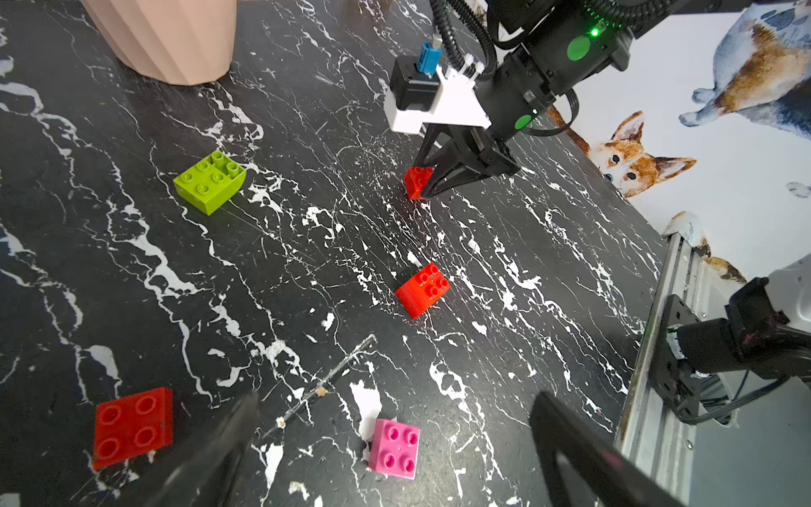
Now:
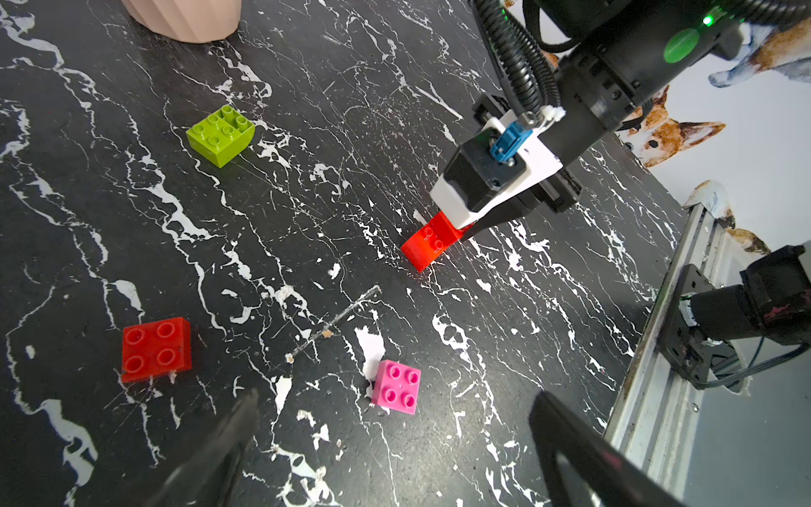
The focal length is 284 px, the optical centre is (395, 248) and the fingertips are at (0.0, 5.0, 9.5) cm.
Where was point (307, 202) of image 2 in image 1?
[299, 248]
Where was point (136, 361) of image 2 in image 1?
[110, 444]
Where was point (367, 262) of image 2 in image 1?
[362, 309]
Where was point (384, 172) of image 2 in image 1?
[377, 213]
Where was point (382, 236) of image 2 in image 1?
[377, 281]
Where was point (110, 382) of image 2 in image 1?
[78, 467]
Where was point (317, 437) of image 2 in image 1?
out of view
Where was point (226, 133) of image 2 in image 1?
[216, 180]
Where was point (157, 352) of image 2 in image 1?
[135, 431]
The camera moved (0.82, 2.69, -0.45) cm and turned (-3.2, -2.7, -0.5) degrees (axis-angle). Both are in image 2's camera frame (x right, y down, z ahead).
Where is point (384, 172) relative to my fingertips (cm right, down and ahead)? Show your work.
In image 1: (377, 213)
Lens distortion: small, but non-square pixels can throw off triangulation
Estimated depth ~ 32.7 cm
Right of the camera ~ -1.3 cm
Down from the camera ~ -8.2 cm
From the fingertips = (right, down, depth) - fingertips = (-1.3, -8.2, 32.7) - (0.0, 5.0, 9.5) = (-1.3, -13.2, 23.2) cm
Between the fingers? no
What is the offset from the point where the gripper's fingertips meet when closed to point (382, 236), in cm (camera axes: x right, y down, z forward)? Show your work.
In image 1: (377, 281)
Lens distortion: small, but non-square pixels can throw off triangulation
Estimated depth ~ 29.4 cm
Right of the camera = (x - centre x) * depth / focal length = (382 - 395) * 29.4 / 284 = -1.3 cm
Down from the camera = (y - centre y) * depth / focal length = (236 - 248) * 29.4 / 284 = -1.2 cm
From the fingertips = (right, down, depth) - fingertips = (-1.3, -1.2, 29.4) - (0.0, 5.0, 9.5) = (-1.3, -6.2, 19.9) cm
Between the fingers? no
